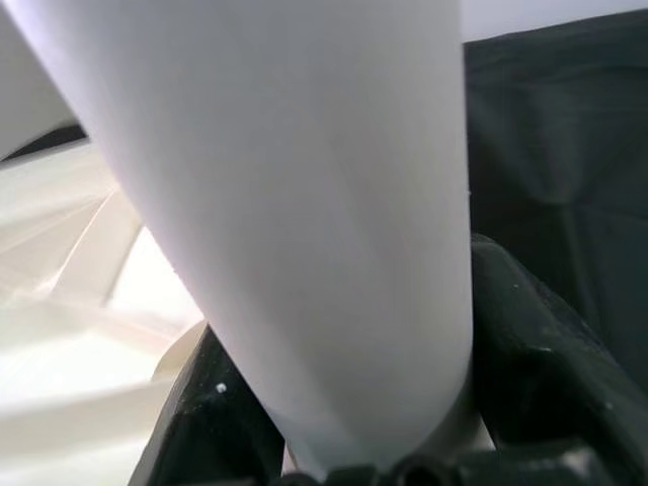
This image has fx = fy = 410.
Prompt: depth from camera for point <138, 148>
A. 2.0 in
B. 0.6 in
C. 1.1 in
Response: A

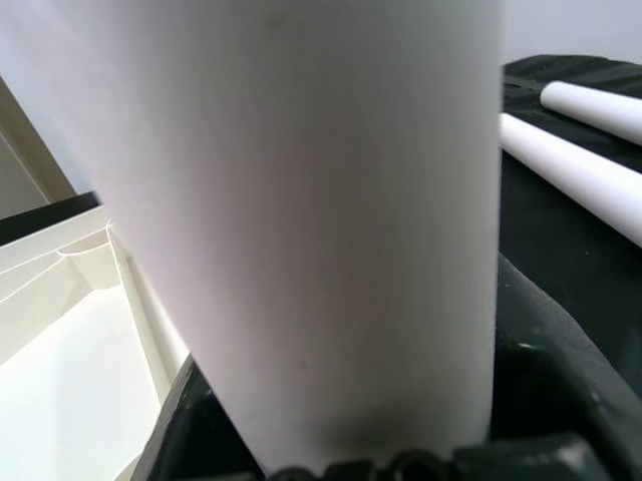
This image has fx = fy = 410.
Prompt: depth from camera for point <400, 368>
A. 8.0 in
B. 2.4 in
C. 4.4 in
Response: B

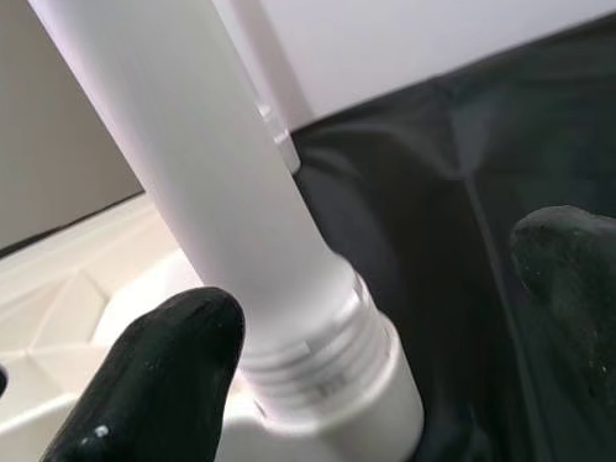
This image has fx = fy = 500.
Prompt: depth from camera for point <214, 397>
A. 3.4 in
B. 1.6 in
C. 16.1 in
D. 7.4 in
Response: A

